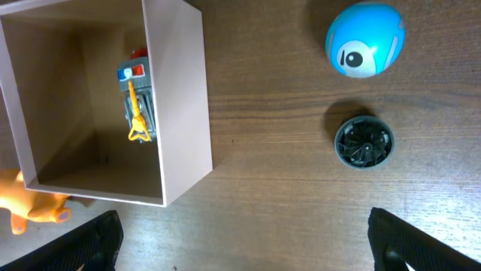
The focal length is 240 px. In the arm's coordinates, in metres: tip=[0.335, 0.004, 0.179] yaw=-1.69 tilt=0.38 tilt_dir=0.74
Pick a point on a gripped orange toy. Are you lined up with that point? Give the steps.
Gripped orange toy: pixel (35, 206)
Going straight down, the gripper lands at: (288, 136)
Gap right in the image: about -0.344 m
Gap up in the image: about -0.113 m
Image right, in the arm's axes = (cos(yaw), sin(yaw)) = (cos(-1.69), sin(-1.69)) = (-0.119, -0.993)
Image up, in the arm's axes = (-sin(yaw), cos(yaw)) = (0.993, -0.119)
Move = gap right * image right + gap up * image up = -0.344 * (-0.119, -0.993) + (-0.113) * (0.993, -0.119) = (-0.071, 0.355) m
Target = tip + move = (0.335, 0.004) + (-0.071, 0.355) = (0.264, 0.359) m
Distance to move = sqrt((-0.071)^2 + 0.355^2) = 0.362 m
Lined up (within 0.02 m)? 0.362 >= 0.02, so no
